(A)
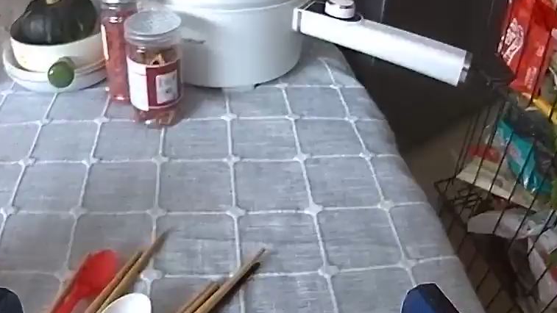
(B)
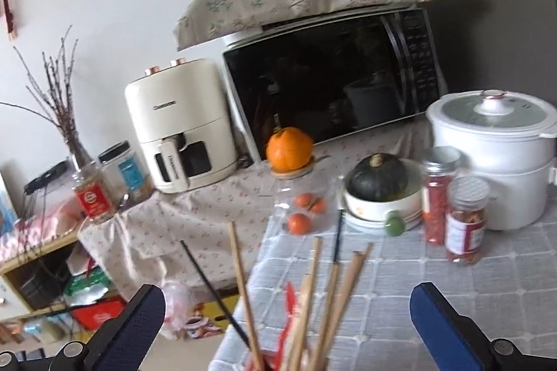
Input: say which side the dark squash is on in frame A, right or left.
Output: left
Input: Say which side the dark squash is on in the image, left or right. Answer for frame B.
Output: right
